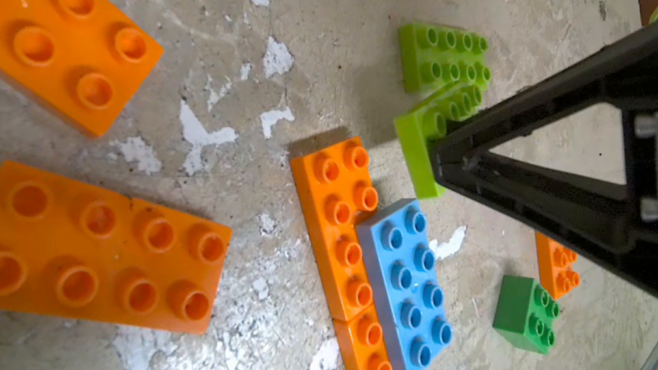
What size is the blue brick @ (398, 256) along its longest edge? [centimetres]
around 6.6 cm
